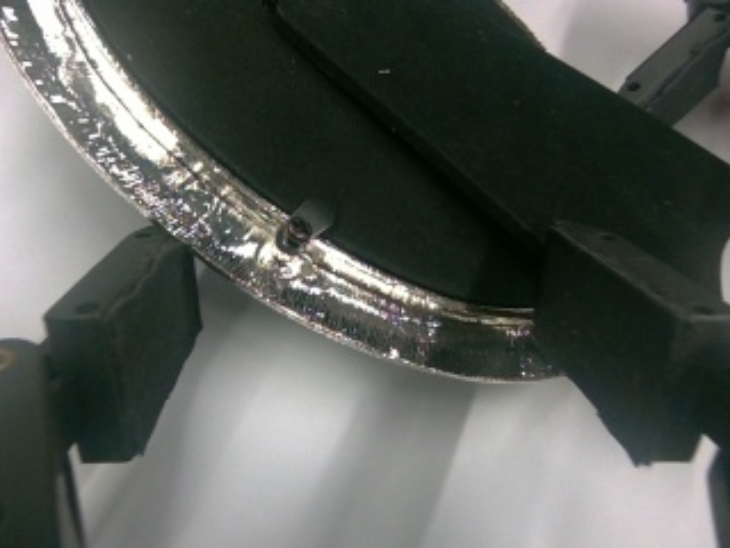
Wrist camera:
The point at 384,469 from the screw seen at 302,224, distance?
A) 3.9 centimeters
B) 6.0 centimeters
B)
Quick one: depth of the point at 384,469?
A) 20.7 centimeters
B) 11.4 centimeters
B)
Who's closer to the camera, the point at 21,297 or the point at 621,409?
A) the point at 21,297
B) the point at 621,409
B)
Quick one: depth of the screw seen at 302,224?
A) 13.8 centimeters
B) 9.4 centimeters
B)
